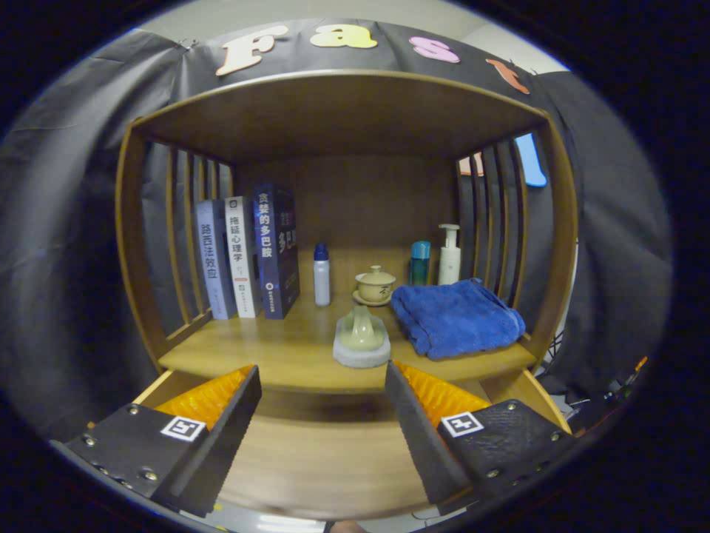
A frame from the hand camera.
Depth comparison of the sage teapot at (376, 287) and the point at (367, 403): the farther is the sage teapot at (376, 287).
Between the sage teapot at (376, 287) and the point at (367, 199), the distance is 230 millimetres.
The Euclidean distance from the point at (273, 244) to the point at (367, 403) measures 342 millimetres.
Comparing the point at (273, 244) with the point at (359, 431), the object at greater depth is the point at (273, 244).
From where the picture was taken, the point at (367, 199) is about 525 millimetres away.
Of the point at (151, 263) and the point at (458, 319), the one nearer the lens is the point at (458, 319).
The point at (251, 289) is at a depth of 401 millimetres.
The real-world distance between the point at (251, 289) and the point at (458, 319) is approximately 341 millimetres.
